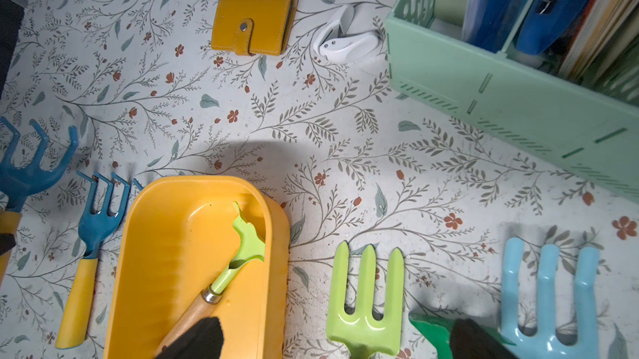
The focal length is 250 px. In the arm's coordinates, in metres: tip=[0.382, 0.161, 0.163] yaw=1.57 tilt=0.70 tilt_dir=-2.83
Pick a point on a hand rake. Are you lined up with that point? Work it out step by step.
Hand rake: pixel (247, 238)
Where the gripper would land if it went straight down: (380, 279)
Gap right in the picture: about -0.146 m
Gap up in the picture: about 0.037 m
Picture right, in the arm's axes = (cos(yaw), sin(yaw)) = (cos(1.57), sin(1.57)) = (0.001, 1.000)
Picture up, in the arm's axes = (-sin(yaw), cos(yaw)) = (-1.000, 0.001)
Move = gap right * picture right + gap up * picture up = -0.146 * (0.001, 1.000) + 0.037 * (-1.000, 0.001) = (-0.037, -0.146) m
Goal = tip + move = (0.382, 0.161) + (-0.037, -0.146) = (0.345, 0.015) m
Distance to move = sqrt((-0.037)^2 + (-0.146)^2) = 0.151 m
Lined up (within 0.02 m)? 0.151 >= 0.02, so no
